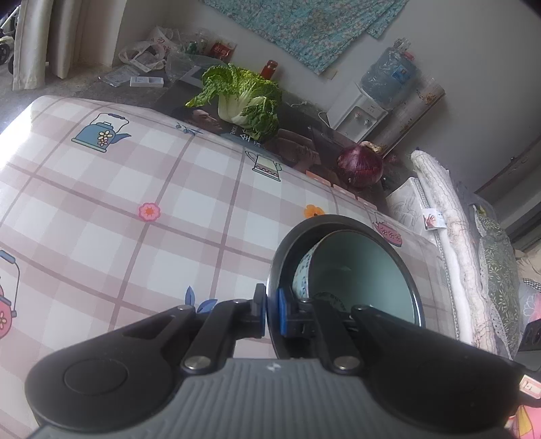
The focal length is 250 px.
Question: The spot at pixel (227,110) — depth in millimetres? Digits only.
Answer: 397

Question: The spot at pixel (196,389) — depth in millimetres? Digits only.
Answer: 48

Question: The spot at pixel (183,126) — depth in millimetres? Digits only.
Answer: 313

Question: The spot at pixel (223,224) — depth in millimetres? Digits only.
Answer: 247

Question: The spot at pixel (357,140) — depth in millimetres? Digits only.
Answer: 1712

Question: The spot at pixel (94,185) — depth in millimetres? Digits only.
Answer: 195

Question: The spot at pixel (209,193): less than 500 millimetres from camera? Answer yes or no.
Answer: Yes.

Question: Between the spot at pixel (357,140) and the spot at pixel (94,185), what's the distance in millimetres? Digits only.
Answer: 1825

